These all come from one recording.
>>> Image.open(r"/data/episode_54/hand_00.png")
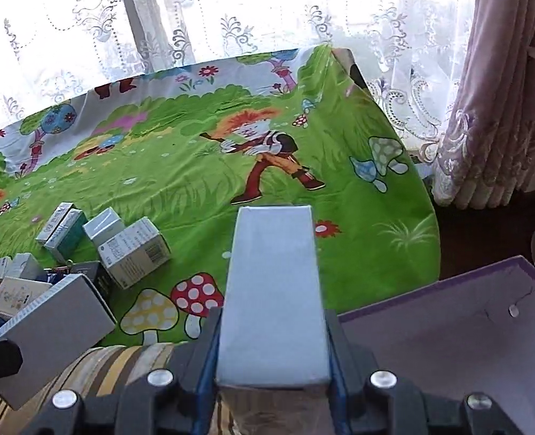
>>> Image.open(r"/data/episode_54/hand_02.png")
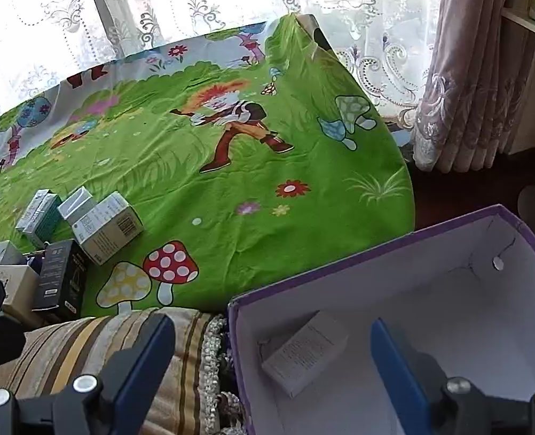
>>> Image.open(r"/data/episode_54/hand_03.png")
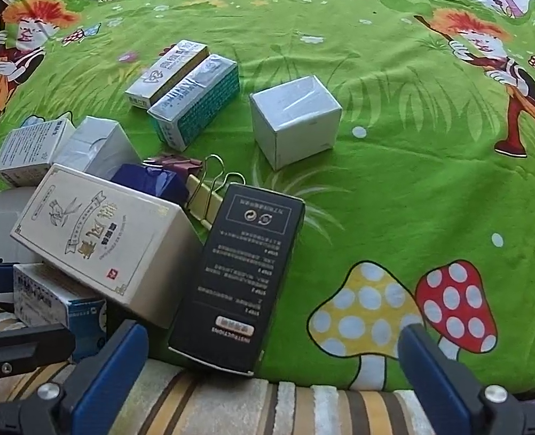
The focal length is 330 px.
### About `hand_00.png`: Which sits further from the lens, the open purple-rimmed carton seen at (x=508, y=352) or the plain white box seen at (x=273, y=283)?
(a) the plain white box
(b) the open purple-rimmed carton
(b)

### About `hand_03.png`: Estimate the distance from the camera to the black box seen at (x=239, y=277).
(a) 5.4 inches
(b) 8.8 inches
(a)

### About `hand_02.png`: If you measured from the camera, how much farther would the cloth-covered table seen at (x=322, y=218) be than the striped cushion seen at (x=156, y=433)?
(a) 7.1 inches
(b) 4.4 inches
(a)

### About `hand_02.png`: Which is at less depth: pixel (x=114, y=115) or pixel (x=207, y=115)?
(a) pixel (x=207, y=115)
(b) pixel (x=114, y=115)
(a)

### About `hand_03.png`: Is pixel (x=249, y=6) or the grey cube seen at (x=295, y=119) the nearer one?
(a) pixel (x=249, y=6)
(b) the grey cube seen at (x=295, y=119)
(b)

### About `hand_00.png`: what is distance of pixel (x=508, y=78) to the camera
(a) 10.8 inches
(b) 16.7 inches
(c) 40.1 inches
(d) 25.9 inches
(d)

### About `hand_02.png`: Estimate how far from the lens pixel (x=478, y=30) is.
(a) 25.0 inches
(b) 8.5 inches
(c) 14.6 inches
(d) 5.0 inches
(a)

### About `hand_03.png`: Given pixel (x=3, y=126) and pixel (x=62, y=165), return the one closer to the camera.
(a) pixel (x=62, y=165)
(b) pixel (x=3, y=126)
(a)

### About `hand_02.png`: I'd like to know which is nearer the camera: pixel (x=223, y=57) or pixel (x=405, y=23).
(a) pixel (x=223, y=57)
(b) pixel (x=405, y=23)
(a)

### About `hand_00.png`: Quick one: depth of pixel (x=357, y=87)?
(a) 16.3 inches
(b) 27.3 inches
(a)

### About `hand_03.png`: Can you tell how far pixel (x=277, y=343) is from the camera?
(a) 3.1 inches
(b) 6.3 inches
(b)

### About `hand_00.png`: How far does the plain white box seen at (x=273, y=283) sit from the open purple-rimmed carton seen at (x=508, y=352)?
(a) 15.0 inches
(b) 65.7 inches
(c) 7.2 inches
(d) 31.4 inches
(a)

